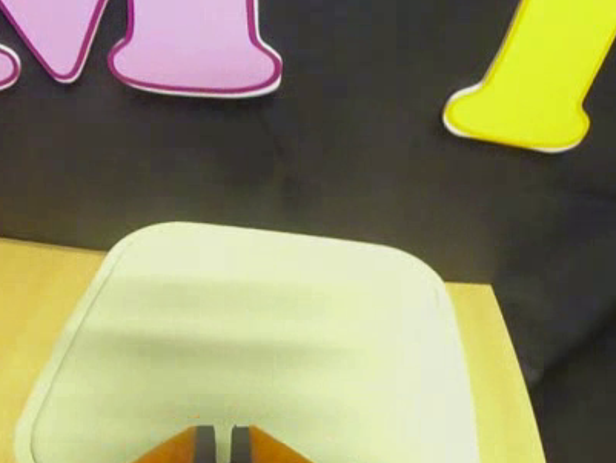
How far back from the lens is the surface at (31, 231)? I'd estimate 58.4 centimetres.
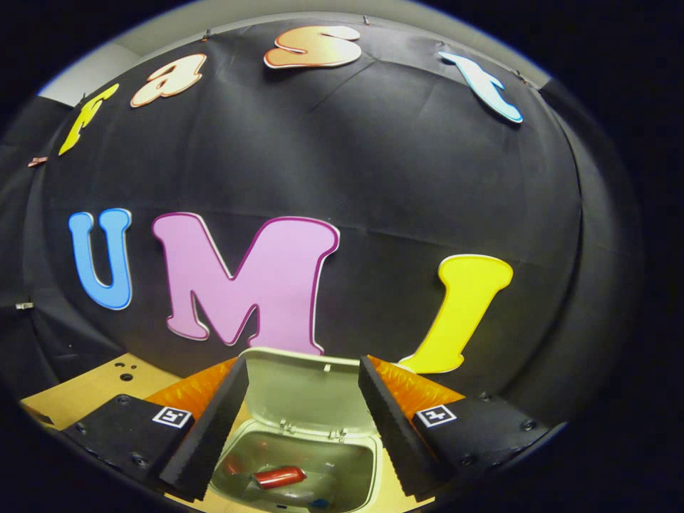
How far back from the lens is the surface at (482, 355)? I'd estimate 40.3 centimetres.
